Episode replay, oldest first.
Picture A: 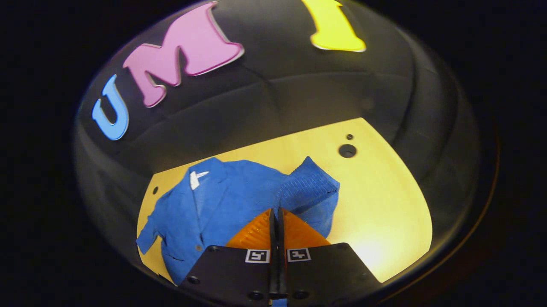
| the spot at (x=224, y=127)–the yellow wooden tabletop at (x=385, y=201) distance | 50 cm. |
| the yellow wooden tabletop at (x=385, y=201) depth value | 21 cm. |
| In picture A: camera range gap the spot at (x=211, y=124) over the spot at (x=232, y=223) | 11 cm. |
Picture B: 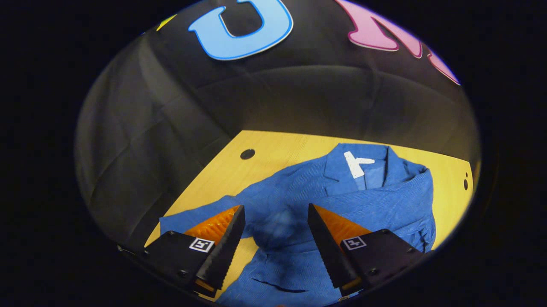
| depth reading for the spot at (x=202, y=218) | 28 cm. |
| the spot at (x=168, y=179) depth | 65 cm. |
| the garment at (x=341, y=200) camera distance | 24 cm. |
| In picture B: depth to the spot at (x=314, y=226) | 11 cm. |
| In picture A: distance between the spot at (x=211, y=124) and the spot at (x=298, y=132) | 29 cm. |
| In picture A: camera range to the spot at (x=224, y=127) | 41 cm. |
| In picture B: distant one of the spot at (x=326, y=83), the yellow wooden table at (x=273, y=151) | The yellow wooden table at (x=273, y=151). |
